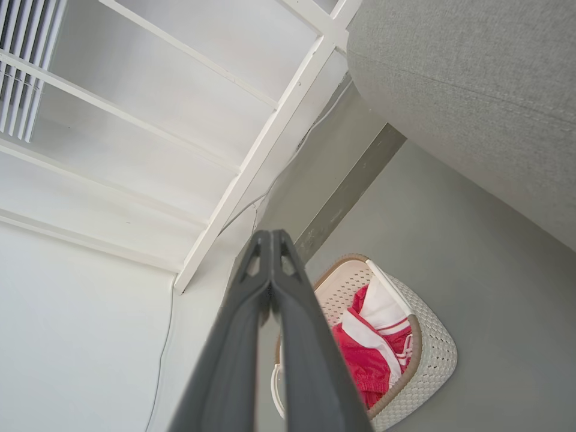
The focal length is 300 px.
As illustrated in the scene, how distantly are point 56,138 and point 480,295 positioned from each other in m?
1.132

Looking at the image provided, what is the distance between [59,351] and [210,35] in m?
0.998

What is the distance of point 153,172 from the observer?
98.3 cm

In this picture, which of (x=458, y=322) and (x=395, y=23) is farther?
(x=458, y=322)

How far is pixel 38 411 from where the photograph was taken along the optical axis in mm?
698

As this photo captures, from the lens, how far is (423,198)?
1.992 feet

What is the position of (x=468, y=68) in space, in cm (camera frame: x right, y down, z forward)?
(13.7, -11.2, 22.9)

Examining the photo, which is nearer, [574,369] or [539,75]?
[539,75]

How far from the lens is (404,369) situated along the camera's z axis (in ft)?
1.532

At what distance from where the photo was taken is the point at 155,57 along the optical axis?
814 mm

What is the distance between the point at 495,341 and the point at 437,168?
324 millimetres

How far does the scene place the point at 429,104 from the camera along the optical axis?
0.282 metres

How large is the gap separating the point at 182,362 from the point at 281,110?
840mm

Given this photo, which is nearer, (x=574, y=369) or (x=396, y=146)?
(x=574, y=369)

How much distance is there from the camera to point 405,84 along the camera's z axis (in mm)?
308

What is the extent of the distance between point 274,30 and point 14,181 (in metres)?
0.872

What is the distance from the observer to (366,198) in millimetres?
741

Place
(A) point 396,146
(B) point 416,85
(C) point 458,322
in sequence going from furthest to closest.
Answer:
1. (A) point 396,146
2. (C) point 458,322
3. (B) point 416,85

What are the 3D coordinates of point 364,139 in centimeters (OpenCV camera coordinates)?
(18.4, -18.4, 72.1)

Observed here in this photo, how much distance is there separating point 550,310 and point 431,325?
14.2 cm

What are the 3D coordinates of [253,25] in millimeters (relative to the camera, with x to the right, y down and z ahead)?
(-99, -562, 845)

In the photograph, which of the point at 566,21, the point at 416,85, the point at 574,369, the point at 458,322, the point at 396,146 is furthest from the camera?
the point at 396,146

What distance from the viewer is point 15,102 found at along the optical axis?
60.0 cm
